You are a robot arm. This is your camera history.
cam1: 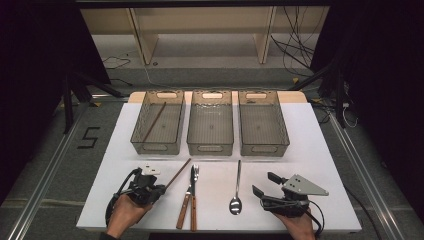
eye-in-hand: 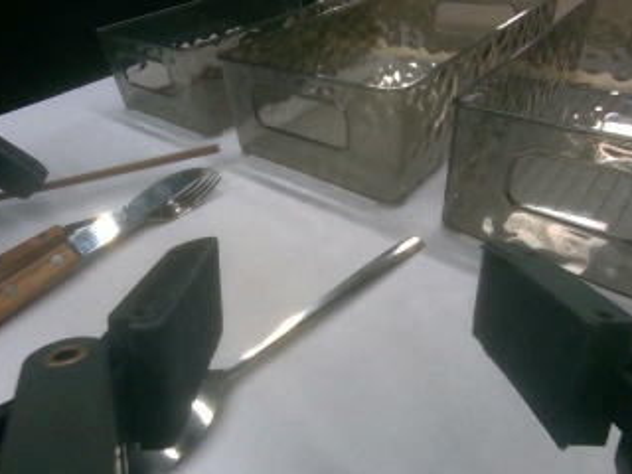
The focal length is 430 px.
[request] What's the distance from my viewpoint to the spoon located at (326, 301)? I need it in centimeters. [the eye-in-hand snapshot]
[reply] 21.8
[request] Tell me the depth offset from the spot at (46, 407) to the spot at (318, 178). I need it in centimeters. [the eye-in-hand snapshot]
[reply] 25.2
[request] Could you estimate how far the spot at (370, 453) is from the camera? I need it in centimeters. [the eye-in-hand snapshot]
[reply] 15.9
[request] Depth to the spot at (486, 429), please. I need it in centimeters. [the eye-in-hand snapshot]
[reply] 16.2
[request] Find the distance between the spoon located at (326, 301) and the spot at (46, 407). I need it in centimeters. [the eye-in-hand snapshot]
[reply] 17.1
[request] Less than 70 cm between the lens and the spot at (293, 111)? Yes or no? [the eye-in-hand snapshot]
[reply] Yes
